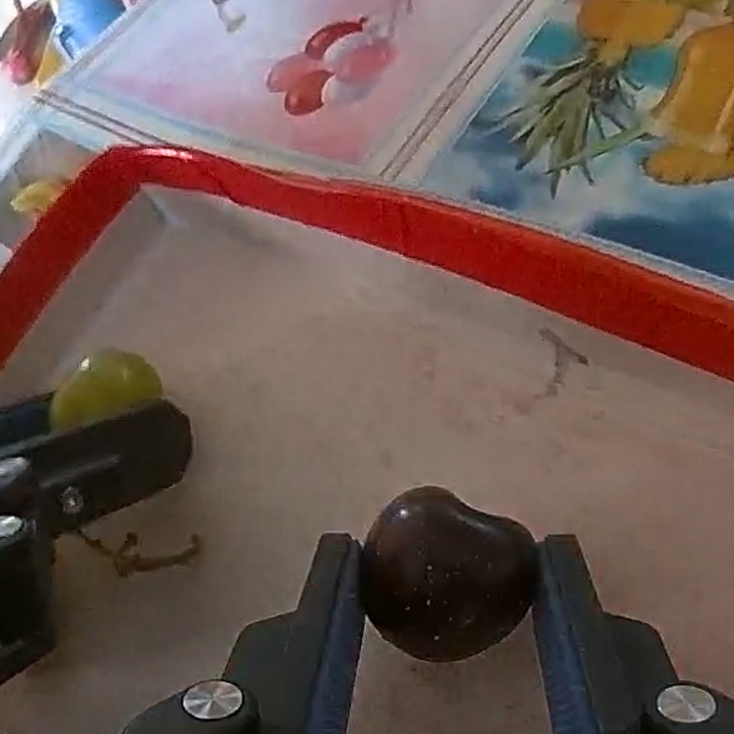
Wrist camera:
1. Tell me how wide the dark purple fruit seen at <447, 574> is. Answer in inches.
About 1.1 in
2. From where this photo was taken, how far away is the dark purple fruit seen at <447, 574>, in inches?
About 4.3 in
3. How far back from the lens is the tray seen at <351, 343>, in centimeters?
About 16.8 cm
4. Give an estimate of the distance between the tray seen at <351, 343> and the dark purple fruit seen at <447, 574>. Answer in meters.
About 0.071 m
